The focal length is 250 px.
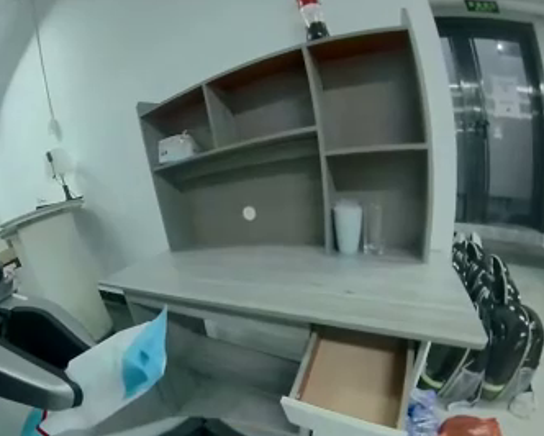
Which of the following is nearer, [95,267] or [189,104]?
[189,104]

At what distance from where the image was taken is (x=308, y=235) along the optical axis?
0.86 m

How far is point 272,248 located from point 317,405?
0.54 m

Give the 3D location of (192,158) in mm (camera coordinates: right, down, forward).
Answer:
(-256, -209, 826)

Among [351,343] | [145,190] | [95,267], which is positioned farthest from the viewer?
[95,267]

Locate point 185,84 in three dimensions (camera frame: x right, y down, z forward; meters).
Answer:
(-0.300, -0.529, 0.919)

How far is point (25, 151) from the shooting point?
1.60 meters

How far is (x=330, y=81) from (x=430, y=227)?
0.48 metres

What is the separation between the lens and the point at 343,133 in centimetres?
76.0

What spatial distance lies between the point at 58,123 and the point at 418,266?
204.3cm

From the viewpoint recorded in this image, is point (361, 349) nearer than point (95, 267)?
Yes

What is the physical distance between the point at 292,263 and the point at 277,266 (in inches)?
1.80

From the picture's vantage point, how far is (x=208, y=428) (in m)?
0.07

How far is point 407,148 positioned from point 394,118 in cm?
15.4

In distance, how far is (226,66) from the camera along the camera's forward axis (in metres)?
0.85

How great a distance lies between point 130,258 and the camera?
127.5 centimetres

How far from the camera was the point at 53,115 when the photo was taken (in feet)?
4.35

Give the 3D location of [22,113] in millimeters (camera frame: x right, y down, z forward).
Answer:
(-2002, -1089, 1507)

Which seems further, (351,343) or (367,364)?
(351,343)

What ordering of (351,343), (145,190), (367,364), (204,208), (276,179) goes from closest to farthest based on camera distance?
(367,364) → (351,343) → (276,179) → (204,208) → (145,190)

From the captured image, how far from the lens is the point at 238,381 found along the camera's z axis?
31.89 inches

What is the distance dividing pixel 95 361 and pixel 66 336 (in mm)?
64

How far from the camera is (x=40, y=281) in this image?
0.85 meters
